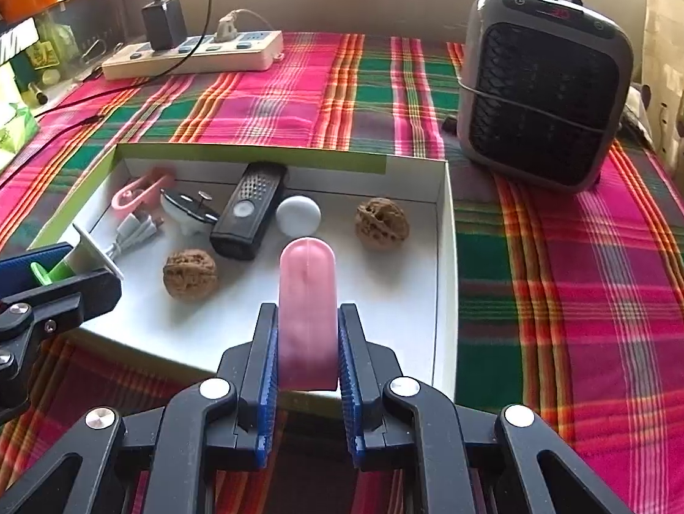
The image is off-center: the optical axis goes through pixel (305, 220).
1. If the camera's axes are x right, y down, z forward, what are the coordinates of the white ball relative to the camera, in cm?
(-0.3, -0.3, 21.1)
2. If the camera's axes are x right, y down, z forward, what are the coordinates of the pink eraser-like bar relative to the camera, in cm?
(0.1, 2.0, 11.1)
